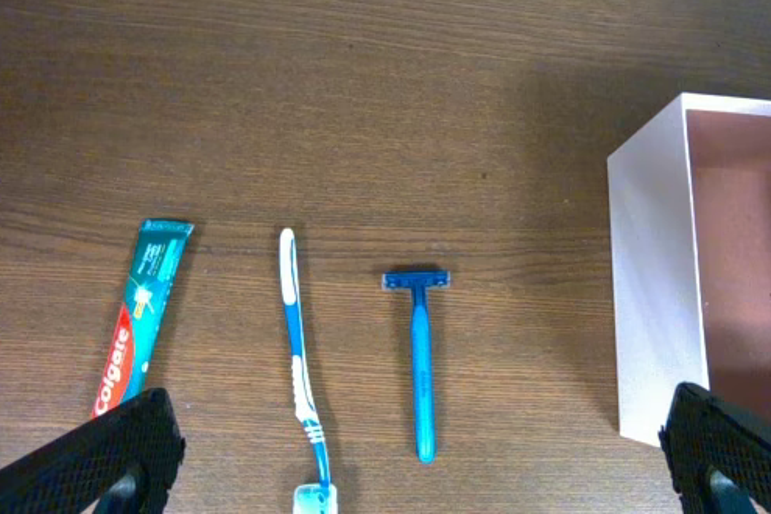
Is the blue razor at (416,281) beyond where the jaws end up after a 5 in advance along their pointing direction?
yes
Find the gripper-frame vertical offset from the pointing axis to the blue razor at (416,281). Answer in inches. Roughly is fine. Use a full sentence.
The TCP, moving up or down in the gripper's frame to center on the blue razor at (416,281), needs to go 4 in down.
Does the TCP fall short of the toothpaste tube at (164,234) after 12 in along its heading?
no
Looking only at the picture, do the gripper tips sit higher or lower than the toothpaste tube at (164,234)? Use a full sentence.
In the picture, the gripper tips appear lower than the toothpaste tube at (164,234).
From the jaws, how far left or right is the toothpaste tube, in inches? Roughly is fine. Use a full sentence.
The off-center distance of the toothpaste tube from the gripper centerline is 6 in to the left.
